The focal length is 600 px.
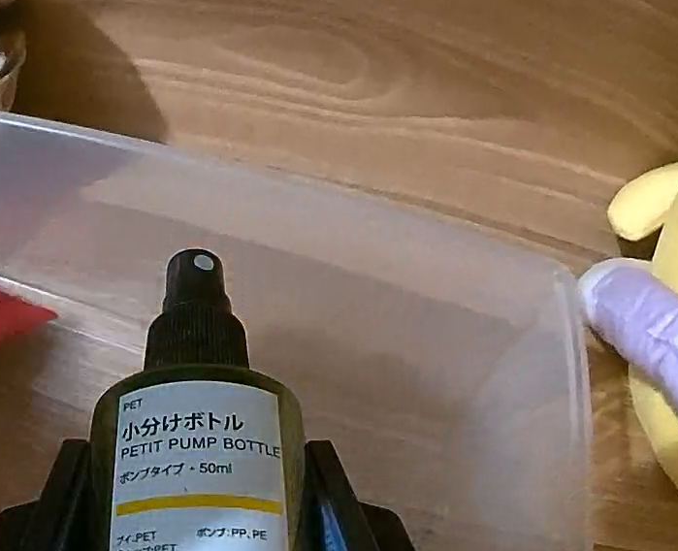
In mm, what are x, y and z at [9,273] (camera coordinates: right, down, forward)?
(-121, -2, 197)

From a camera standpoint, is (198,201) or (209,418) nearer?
(209,418)

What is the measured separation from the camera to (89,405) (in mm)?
176

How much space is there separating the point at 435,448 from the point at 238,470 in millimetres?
121

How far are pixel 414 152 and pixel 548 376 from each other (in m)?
0.157

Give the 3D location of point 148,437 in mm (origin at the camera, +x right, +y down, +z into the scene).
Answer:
(-30, 26, 89)

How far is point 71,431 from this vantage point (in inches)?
6.58

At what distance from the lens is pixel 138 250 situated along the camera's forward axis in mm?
179

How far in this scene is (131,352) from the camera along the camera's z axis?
194 mm

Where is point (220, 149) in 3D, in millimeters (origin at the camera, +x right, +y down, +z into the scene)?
(-57, -63, 288)

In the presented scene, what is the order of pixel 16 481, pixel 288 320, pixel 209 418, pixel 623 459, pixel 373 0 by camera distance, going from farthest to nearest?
pixel 373 0, pixel 623 459, pixel 288 320, pixel 16 481, pixel 209 418

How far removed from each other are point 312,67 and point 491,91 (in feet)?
0.264

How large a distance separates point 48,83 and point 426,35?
0.187 m

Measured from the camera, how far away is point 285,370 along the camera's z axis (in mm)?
203

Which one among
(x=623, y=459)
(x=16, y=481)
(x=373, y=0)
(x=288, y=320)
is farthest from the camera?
(x=373, y=0)

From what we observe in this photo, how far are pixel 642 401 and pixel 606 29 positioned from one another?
149mm

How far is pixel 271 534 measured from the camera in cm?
8.3

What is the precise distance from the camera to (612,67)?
23.5cm

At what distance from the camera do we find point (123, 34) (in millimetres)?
253

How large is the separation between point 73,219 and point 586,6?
219 millimetres

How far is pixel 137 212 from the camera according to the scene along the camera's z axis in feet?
0.553

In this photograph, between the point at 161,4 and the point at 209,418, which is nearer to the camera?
the point at 209,418
